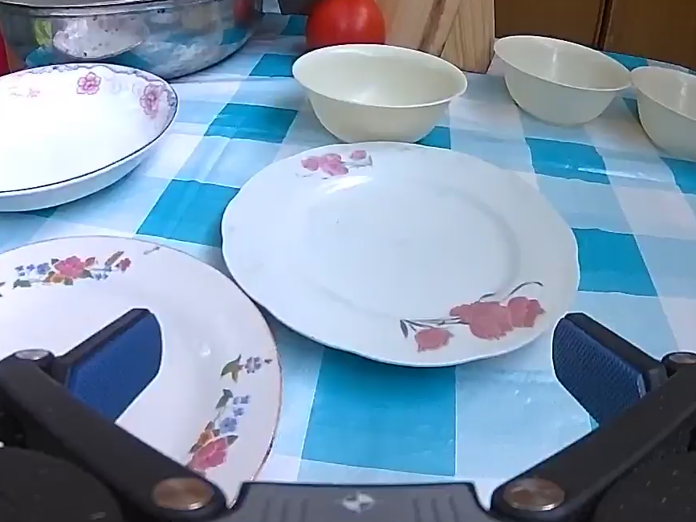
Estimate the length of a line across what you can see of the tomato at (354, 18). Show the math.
Real size ≈ 6.5 cm
Edges: (308, 22), (383, 16)
Size in the image = √((383 − 308)² + (22 − 16)²) = 75 px
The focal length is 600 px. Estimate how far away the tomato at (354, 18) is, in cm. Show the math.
Distance = focal length × real size / size in the image = 600 × 6.5 / 75 = 52.0 cm
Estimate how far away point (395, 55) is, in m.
0.444
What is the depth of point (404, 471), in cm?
19.6
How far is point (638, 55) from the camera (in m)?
0.599
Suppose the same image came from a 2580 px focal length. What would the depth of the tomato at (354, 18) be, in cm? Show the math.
Distance = focal length × real size / size in the image = 2580 × 6.5 / 75 = 223.6 cm
